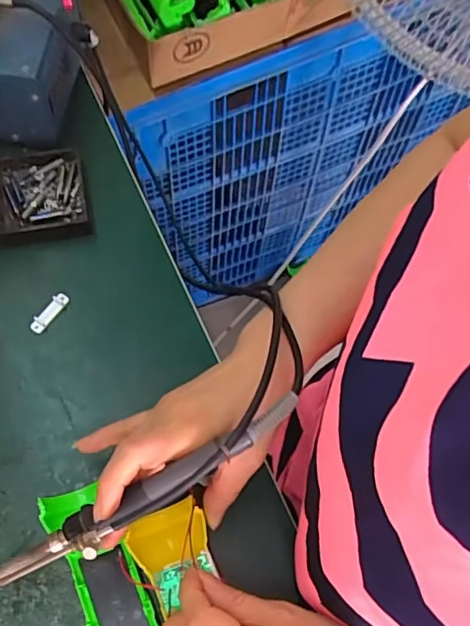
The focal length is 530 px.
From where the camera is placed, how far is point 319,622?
0.848ft

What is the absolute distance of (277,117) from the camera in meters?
0.906

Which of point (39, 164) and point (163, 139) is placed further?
point (163, 139)

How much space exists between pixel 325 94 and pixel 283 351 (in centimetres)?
68.2

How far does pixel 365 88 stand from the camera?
956 millimetres

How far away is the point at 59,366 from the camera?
387mm

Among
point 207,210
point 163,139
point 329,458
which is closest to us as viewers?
point 329,458

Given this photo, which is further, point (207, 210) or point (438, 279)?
point (207, 210)

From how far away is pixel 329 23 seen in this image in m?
0.824

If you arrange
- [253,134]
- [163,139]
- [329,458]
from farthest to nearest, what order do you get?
[253,134] > [163,139] > [329,458]

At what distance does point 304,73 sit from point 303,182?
0.224 metres

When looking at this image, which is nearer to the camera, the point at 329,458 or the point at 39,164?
the point at 329,458

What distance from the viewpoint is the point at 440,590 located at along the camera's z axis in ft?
0.608

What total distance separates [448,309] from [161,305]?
0.239 metres

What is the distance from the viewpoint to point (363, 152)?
1069mm

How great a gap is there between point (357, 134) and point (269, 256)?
29.2 cm

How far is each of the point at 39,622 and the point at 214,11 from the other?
0.691 metres

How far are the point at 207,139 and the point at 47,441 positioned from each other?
2.010 ft

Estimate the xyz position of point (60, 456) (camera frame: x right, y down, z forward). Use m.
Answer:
(-0.124, 0.102, 0.352)

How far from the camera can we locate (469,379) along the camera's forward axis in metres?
0.195

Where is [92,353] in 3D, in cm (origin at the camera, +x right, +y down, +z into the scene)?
(-10.9, 3.3, 39.8)

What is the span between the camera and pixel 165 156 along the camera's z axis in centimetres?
85.0

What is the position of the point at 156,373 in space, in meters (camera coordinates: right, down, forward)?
(-0.060, 0.047, 0.394)
